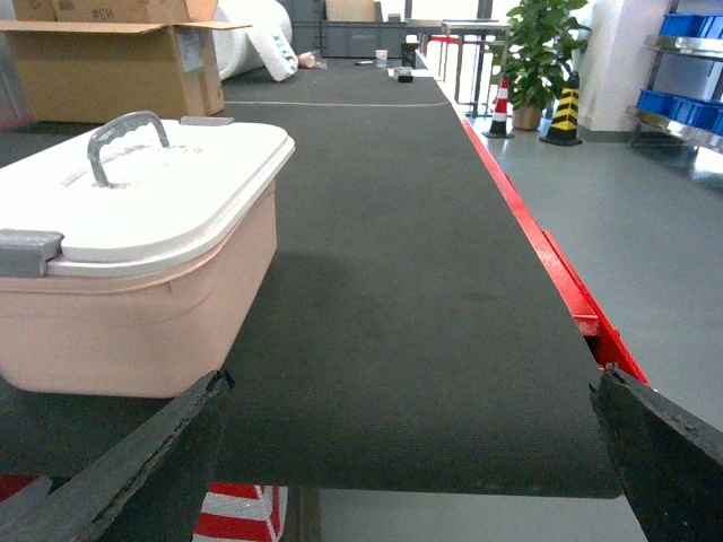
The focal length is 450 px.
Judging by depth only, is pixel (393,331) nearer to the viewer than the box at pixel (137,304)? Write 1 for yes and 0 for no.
0
